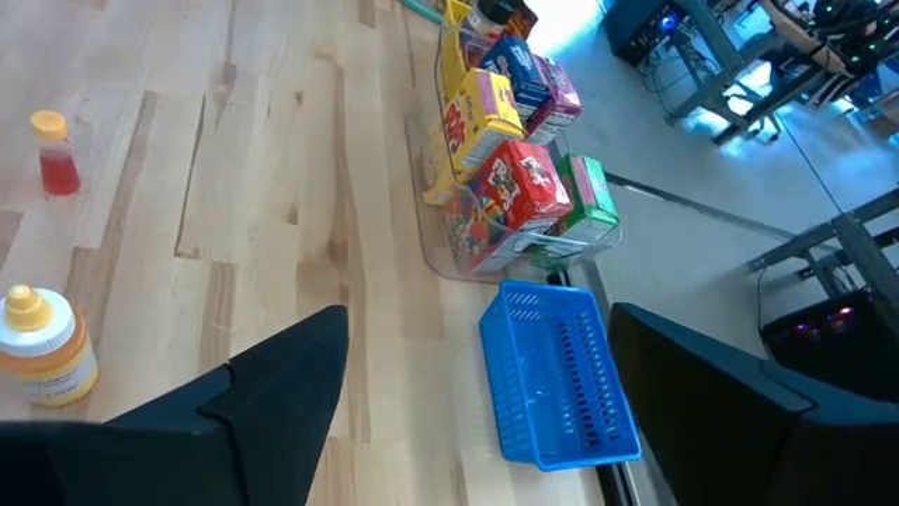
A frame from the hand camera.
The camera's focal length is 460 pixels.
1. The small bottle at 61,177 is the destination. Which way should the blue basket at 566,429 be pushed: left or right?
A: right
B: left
B
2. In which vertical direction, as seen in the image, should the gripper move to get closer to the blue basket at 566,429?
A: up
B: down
B
